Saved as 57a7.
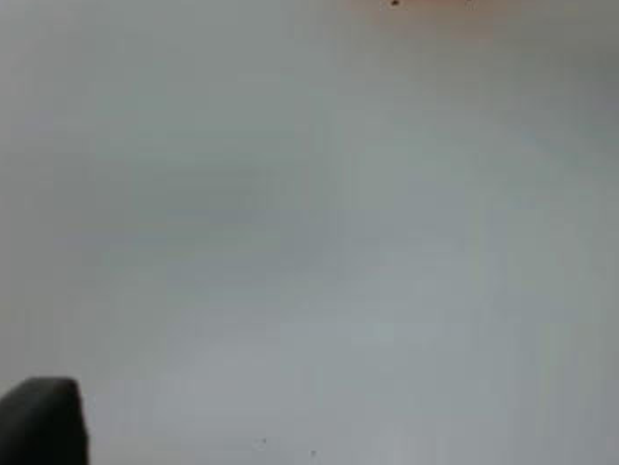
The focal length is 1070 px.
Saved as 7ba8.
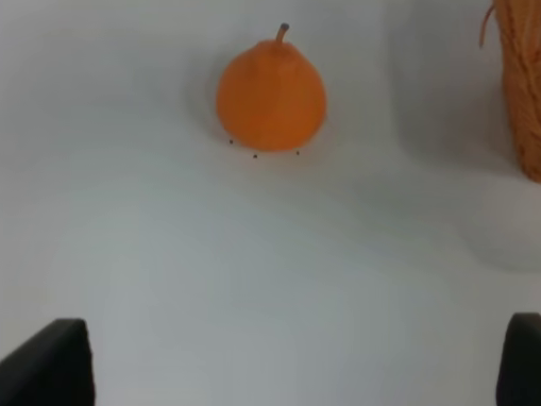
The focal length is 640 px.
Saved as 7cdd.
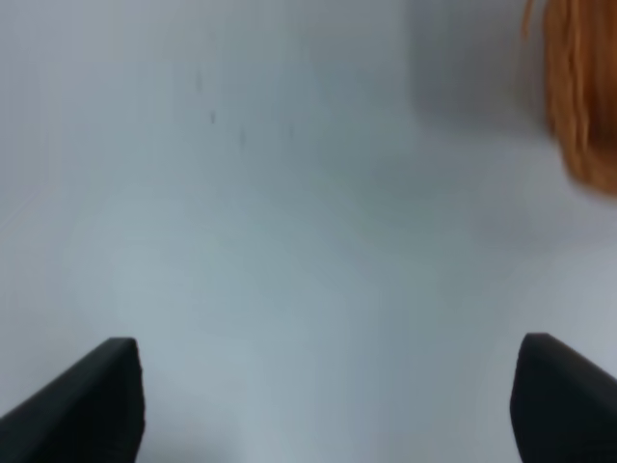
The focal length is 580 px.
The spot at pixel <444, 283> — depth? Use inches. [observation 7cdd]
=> 16.4
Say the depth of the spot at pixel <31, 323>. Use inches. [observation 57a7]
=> 16.1
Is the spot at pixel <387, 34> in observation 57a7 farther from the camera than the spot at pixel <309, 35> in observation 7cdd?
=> yes
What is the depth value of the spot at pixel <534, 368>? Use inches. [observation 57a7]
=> 15.3
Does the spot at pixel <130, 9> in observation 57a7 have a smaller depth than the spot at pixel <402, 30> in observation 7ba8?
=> yes
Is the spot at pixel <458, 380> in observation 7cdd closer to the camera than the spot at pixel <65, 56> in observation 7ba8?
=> yes
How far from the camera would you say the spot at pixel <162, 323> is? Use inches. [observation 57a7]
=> 16.0
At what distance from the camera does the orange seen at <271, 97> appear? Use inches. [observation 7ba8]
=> 17.7
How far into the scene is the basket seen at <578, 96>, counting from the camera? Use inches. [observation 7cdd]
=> 15.0
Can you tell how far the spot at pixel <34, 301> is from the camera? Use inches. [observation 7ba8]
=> 17.7
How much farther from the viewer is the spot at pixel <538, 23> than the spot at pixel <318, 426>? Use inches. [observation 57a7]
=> 3.5
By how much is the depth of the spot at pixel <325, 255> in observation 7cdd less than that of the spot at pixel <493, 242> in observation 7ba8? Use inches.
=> 2.7
